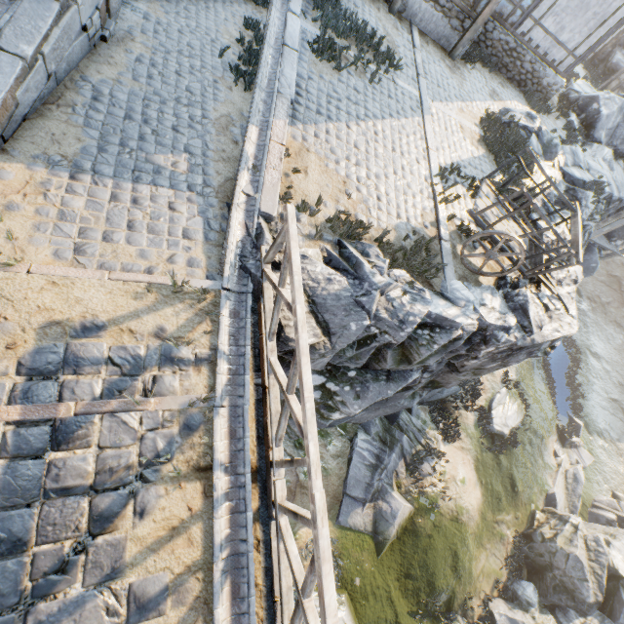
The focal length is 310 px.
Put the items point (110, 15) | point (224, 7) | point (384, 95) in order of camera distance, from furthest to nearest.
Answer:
point (224, 7), point (384, 95), point (110, 15)

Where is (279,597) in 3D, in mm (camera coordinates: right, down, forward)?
(-342, 2990, 3271)

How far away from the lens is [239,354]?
13.2ft

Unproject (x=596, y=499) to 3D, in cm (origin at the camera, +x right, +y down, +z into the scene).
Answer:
(1795, 1185, 1970)

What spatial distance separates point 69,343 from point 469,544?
1649cm

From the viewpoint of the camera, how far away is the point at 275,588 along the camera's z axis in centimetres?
328

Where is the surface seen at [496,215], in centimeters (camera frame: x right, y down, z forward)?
(396, -206, 669)

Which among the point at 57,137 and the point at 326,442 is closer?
the point at 57,137

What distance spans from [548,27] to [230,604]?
18435mm

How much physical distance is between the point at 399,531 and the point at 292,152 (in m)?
13.0

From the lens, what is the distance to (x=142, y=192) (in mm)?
4621

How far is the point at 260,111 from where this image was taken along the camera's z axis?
5.93m

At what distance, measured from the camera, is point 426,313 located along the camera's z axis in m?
5.81

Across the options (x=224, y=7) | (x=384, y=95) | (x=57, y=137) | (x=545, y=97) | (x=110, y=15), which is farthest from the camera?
(x=545, y=97)

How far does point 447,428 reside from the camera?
1454 centimetres

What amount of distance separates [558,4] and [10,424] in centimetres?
1827

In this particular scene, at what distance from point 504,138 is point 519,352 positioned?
707cm

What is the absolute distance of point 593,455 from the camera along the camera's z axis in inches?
847

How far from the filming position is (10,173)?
394cm

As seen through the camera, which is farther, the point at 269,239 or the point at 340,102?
the point at 340,102

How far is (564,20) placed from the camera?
1127 cm

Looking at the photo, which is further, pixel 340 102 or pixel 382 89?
pixel 382 89

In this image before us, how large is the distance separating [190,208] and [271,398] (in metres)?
3.19
